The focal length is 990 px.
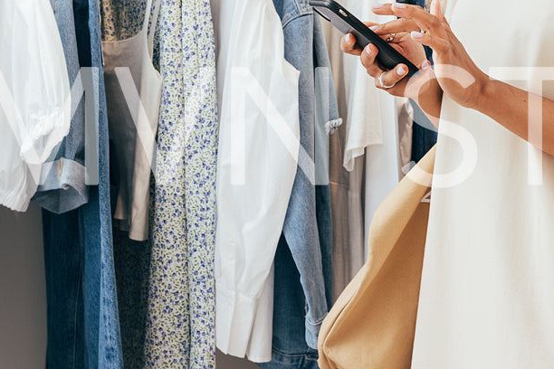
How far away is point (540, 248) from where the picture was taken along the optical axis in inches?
41.5

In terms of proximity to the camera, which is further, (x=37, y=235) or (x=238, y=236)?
(x=37, y=235)

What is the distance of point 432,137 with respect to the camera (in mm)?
1547

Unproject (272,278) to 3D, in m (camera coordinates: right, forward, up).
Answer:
(-0.01, 1.44, -0.13)

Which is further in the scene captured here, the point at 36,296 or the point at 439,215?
the point at 36,296

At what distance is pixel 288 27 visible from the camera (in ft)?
4.77

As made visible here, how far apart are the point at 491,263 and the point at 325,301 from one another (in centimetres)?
40

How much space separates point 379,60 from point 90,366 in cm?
70

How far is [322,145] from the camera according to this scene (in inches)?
58.1

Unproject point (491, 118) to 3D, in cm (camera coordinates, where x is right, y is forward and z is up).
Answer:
(23, 104, 7)

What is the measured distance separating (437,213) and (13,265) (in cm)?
98

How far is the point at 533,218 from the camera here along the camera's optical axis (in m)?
1.07

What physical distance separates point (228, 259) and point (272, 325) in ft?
0.45

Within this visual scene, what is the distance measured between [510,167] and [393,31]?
0.21 m

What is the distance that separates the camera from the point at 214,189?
145 cm

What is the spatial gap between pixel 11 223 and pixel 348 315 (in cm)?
82

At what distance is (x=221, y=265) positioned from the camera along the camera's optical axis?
1.43 meters

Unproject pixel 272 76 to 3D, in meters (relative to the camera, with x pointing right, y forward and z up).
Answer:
(-0.01, 1.41, 0.15)

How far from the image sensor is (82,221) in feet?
4.92

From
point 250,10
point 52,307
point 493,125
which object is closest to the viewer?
point 493,125

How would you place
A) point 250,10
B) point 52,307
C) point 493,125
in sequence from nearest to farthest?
point 493,125 → point 250,10 → point 52,307

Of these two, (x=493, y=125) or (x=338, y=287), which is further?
(x=338, y=287)

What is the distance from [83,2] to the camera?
149 cm
